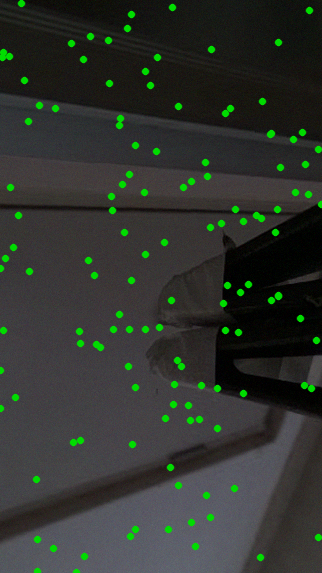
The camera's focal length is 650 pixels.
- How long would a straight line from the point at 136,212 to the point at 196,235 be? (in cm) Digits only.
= 13.7
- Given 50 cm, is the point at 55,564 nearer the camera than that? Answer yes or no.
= no
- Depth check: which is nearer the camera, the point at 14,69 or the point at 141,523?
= point at 14,69
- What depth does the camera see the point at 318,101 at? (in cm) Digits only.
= 76.4
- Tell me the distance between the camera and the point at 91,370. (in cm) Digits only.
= 102.2
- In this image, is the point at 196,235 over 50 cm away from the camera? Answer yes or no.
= yes
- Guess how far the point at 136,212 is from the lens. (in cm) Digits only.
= 95.0
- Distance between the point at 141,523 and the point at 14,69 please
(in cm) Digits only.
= 96.0
